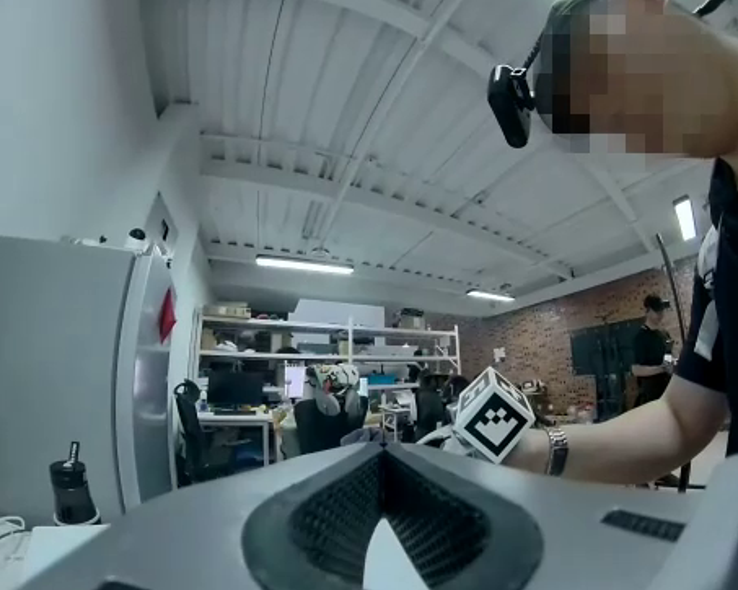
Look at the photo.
pixel (305, 395) depth value: 5.0 ft.
foreground pick, pixel (487, 238) vs pixel (162, 323): Pixel (162, 323).
estimated depth of pixel (587, 347): 8.9 ft.
pixel (385, 180) depth: 7.3 ft.
pixel (267, 158)-pixel (466, 401) closer to camera: Pixel (466, 401).
